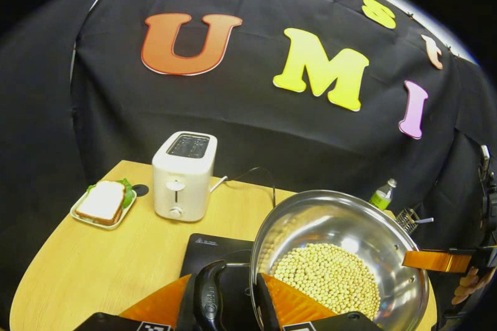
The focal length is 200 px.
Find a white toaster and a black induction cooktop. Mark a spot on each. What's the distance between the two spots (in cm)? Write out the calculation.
White toaster: at (184, 176), depth ≈ 35.1 cm
Black induction cooktop: at (212, 251), depth ≈ 33.0 cm
Offset in the image plane ≈ 15.8 cm
Depth offset = 35.1 − 33.0 = 2.1 cm
Total distance = √(offset in the image plane² + depth offset²) = √(15.8² + 2.1²) = 15.9 cm
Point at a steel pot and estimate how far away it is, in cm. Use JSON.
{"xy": [364, 232], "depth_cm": 23.1}
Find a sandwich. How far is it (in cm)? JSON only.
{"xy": [104, 203], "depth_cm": 35.8}
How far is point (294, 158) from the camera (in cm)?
68.0
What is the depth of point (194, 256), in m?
0.311
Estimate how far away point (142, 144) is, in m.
0.635
